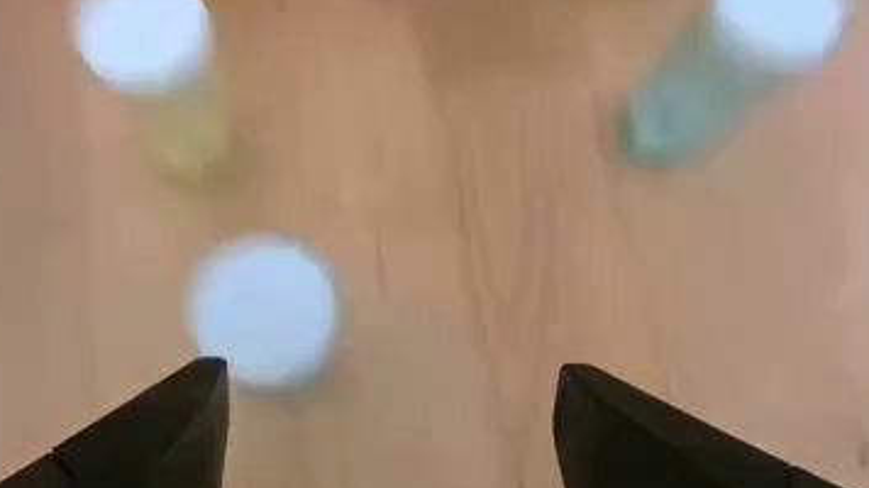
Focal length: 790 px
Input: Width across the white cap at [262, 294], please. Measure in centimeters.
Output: 2.6
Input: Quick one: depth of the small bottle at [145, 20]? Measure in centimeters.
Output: 15.1
